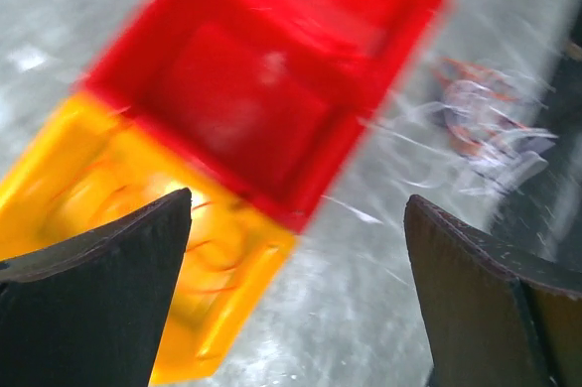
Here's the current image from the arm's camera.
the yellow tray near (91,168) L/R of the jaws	left
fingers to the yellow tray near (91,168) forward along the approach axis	100 mm
